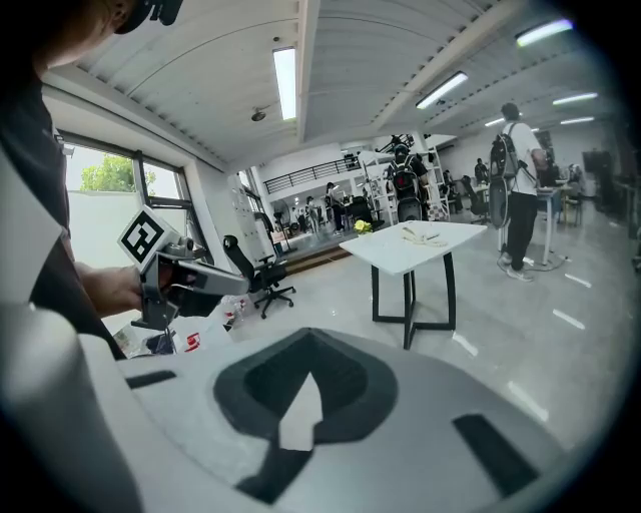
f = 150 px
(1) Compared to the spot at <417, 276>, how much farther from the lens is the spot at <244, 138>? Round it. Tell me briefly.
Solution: 0.7 m behind.
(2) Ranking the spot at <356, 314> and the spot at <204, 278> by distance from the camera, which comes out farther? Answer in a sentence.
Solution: The spot at <356, 314> is further away.
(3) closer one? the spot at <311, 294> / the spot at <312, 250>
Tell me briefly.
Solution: The spot at <311, 294>.
